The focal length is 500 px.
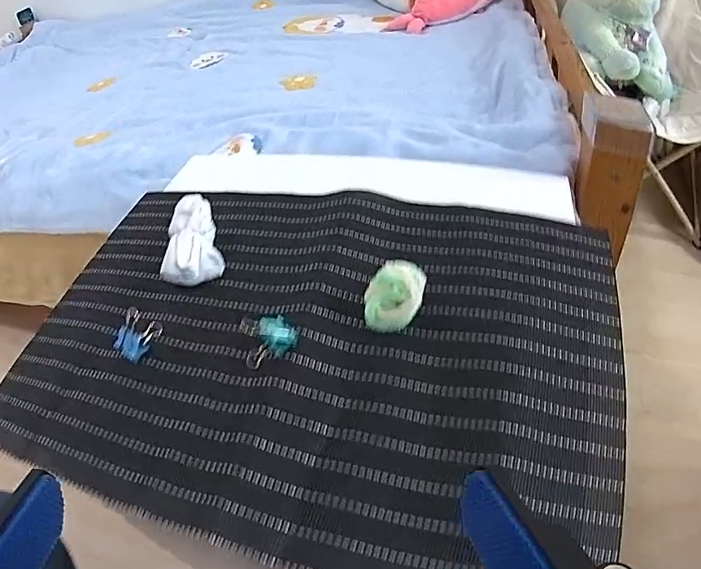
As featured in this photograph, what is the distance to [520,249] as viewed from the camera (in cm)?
36.4

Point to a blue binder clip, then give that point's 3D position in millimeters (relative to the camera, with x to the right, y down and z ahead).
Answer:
(136, 340), at (-147, 37, 321)

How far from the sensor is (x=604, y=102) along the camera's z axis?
413 mm

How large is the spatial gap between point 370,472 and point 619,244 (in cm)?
37.9

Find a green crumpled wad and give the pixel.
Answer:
(392, 293)

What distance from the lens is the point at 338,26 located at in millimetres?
1075

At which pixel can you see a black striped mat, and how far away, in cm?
(380, 410), 27.9 cm

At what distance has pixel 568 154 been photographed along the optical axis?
0.494m

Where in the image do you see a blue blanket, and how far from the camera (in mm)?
(244, 86), 859 mm

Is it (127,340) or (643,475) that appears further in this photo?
(643,475)

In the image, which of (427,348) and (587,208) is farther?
(587,208)

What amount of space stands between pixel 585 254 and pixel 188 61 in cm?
98.9

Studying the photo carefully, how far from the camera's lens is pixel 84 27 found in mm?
1476

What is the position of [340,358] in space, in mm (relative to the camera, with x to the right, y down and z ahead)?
(-6, 46, 307)

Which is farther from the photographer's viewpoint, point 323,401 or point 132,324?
point 132,324

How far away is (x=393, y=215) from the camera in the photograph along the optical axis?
15.98 inches

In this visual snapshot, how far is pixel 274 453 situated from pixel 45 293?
0.798 m

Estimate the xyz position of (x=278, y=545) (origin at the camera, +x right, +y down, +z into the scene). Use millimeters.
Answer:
(-32, 130, 224)

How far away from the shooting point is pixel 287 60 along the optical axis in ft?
3.061

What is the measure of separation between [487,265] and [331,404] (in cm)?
15.5

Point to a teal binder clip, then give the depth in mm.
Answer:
(272, 334), 307 mm

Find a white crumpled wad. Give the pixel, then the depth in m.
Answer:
(191, 241), 0.359 m

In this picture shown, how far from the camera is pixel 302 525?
0.232 meters
